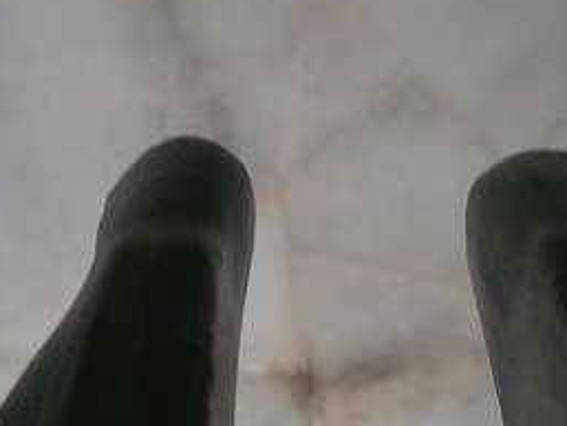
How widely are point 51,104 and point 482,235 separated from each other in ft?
2.08

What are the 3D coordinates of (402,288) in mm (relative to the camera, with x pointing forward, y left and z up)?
(624, -81, -51)

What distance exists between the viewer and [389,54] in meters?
0.62

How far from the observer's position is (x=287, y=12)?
2.105 feet

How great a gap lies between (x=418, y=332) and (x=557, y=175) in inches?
21.34

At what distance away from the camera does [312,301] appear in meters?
0.64

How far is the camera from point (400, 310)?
62.4 centimetres

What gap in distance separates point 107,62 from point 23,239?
152mm

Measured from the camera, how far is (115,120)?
0.68 m

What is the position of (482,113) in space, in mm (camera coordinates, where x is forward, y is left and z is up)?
(607, -135, 68)

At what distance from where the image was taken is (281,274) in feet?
2.12

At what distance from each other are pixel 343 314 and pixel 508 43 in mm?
219

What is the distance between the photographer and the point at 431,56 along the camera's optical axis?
0.61 meters

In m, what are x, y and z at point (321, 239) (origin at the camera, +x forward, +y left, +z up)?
(0.639, -0.026, -0.018)

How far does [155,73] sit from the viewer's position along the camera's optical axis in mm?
670

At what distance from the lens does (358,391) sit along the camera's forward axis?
24.93 inches
